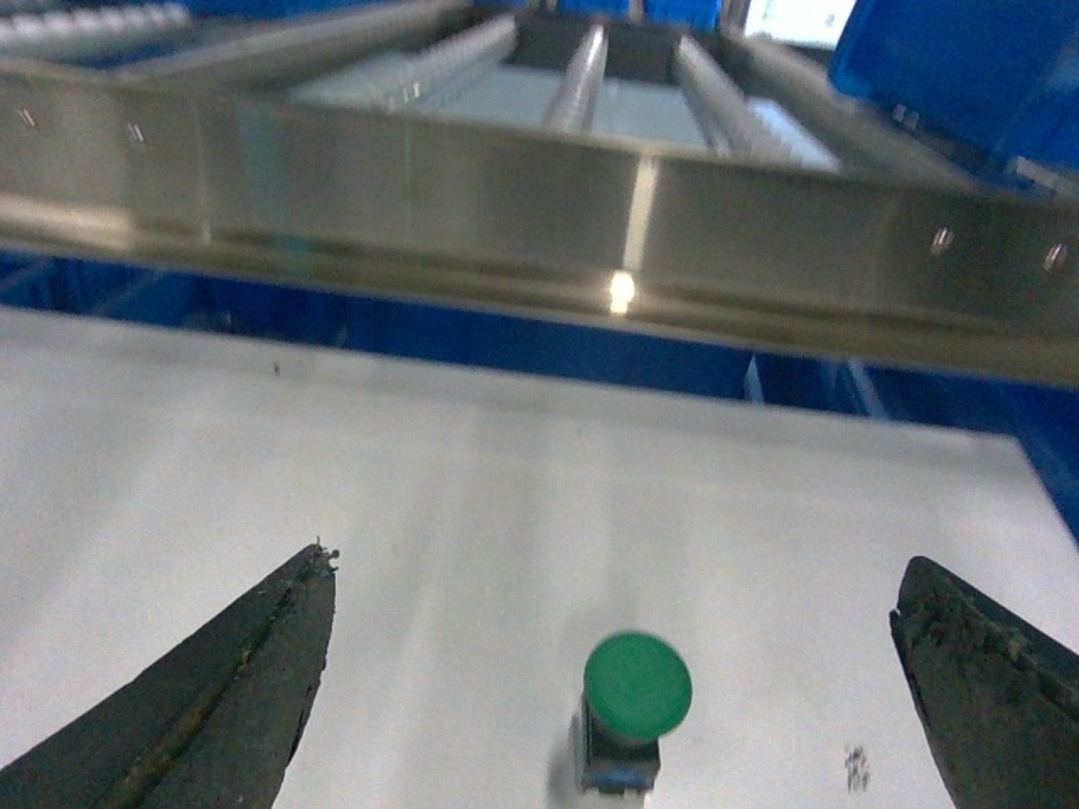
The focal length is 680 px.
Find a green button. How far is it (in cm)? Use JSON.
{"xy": [638, 686], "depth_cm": 22.6}
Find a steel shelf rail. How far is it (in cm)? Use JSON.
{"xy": [103, 160], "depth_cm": 34.5}
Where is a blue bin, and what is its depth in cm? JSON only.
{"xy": [1014, 108], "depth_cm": 37.2}
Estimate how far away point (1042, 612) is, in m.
0.36
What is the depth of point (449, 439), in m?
0.41
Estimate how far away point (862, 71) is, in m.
0.52
